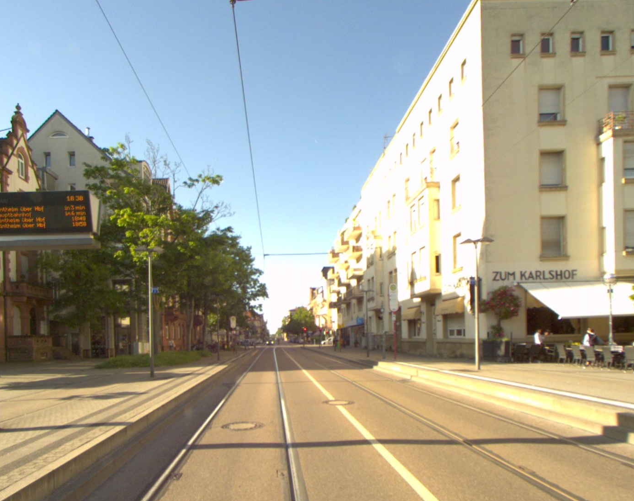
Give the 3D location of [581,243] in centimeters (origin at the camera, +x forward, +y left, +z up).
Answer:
(2300, -1301, 8)

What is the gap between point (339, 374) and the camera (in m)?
17.5

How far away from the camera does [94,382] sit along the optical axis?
44.9 ft

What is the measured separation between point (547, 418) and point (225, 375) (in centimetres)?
1233

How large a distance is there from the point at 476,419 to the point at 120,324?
138 feet

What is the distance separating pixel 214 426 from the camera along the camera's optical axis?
7373 mm

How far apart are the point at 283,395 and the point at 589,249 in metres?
18.9

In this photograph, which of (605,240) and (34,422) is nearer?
(34,422)

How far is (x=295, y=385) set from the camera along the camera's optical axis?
546 inches

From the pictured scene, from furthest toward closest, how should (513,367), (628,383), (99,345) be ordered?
1. (99,345)
2. (513,367)
3. (628,383)

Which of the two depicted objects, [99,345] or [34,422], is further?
[99,345]

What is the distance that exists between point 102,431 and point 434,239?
2500 cm

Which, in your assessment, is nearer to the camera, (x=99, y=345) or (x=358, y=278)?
(x=99, y=345)

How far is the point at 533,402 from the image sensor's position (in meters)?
8.04

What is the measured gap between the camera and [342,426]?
7.21m

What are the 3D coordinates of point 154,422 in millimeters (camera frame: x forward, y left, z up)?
(6609, 2868, -2953)

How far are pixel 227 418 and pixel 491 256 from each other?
1792 centimetres

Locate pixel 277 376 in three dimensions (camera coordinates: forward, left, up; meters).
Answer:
(17.16, 1.77, -5.36)

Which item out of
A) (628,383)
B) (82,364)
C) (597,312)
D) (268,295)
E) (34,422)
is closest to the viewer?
(34,422)

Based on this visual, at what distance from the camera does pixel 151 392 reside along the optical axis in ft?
33.5

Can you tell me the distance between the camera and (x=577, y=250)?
75.4ft

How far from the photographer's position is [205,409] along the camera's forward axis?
9313mm

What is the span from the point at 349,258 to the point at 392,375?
43.8 m
